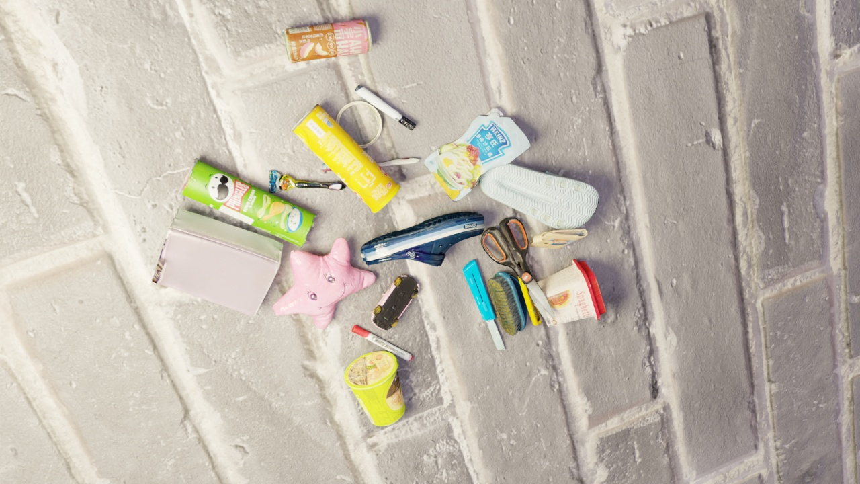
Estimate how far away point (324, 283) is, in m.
1.142
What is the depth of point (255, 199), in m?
1.080
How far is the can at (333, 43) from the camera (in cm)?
108.0
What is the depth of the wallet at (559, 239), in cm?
126.0
